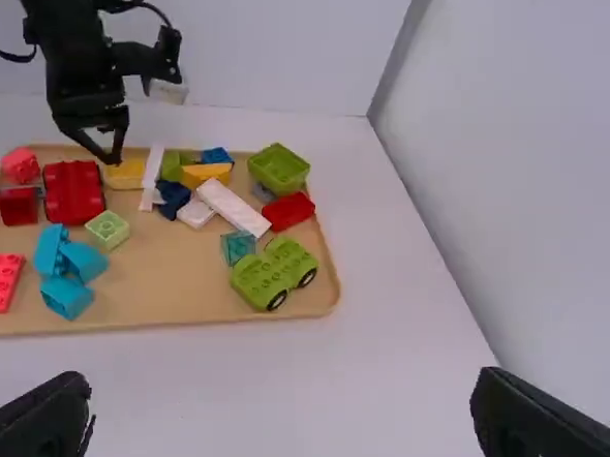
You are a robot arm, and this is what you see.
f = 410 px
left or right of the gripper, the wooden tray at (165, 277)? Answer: Left.
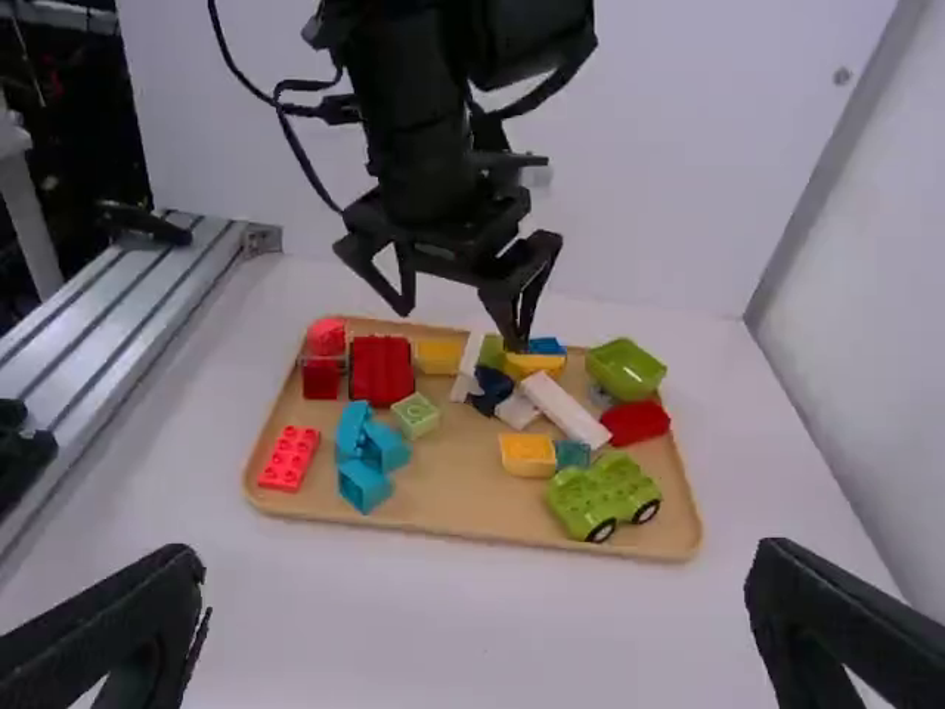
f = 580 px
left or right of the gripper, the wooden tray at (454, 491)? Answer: Left.
